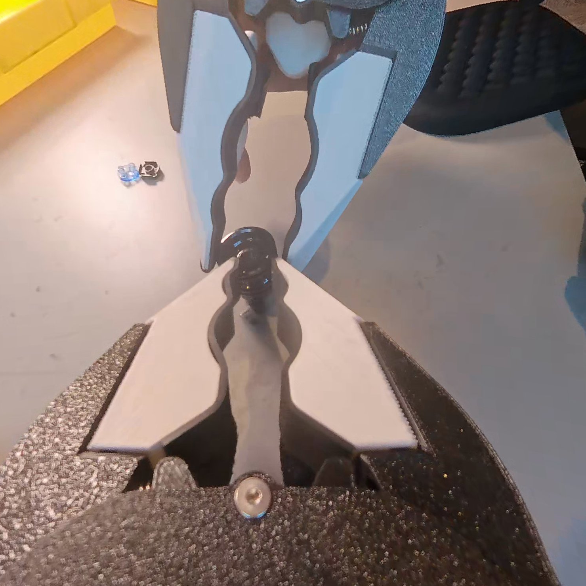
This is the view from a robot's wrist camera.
* **pixel [482, 75] depth (from camera):** 25.7 cm
* **lens-to-pixel [154, 334] distance:** 8.8 cm
* **estimated depth of pixel [522, 171]:** 24.6 cm
* **camera-to-pixel [100, 377] distance:** 7.3 cm
* **est. distance pixel [522, 171] to pixel [478, 420]:** 18.2 cm
* **camera range to pixel [374, 10]:** 11.2 cm
* **pixel [154, 334] to pixel [100, 377] dist:** 1.8 cm
* **pixel [478, 420] camera distance:** 17.0 cm
